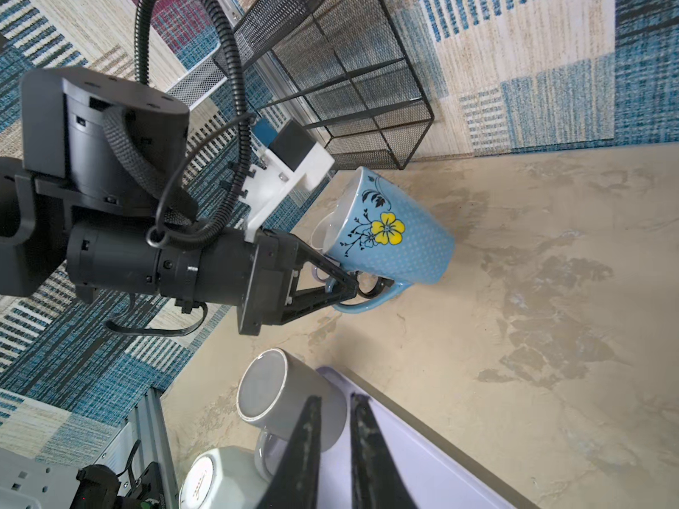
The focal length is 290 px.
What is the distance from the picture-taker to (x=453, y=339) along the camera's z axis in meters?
0.35

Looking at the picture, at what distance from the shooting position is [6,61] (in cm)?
46.9

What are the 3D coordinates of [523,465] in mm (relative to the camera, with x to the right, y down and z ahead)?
(158, 169, 250)

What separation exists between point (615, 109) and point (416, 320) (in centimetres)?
36.7

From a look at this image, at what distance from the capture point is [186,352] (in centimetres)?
72.7

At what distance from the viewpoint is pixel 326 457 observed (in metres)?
0.35

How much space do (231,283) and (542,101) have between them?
1.612 feet

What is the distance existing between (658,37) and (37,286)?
0.60m

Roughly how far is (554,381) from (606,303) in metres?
0.09

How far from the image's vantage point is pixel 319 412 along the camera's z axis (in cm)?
8.6

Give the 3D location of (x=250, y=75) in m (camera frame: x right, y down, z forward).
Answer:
(-0.221, -0.414, 0.698)

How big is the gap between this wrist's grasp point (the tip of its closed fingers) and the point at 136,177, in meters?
0.15

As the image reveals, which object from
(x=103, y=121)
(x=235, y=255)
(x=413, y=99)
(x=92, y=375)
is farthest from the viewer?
(x=92, y=375)

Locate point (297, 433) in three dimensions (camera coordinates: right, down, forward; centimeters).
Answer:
(-1.1, 4.4, 7.6)

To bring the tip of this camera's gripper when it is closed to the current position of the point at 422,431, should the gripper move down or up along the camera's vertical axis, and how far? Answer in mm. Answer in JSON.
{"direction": "down", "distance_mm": 127}

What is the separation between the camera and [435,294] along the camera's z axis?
400mm

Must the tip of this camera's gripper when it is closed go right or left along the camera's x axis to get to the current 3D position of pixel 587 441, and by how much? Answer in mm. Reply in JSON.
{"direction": "right", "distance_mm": 203}

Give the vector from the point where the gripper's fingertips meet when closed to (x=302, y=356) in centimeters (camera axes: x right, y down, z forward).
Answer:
(-5.8, 10.6, 37.7)

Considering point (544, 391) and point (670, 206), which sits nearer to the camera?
point (544, 391)

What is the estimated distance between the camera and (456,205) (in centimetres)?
47.9

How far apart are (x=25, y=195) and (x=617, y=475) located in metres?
0.43

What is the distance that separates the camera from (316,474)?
0.07 meters

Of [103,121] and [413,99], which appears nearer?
[103,121]

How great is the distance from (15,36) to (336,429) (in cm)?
77.7

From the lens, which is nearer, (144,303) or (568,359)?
(568,359)

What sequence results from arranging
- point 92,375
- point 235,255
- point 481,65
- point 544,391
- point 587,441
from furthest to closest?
point 92,375 → point 481,65 → point 544,391 → point 587,441 → point 235,255

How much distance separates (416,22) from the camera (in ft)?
1.46
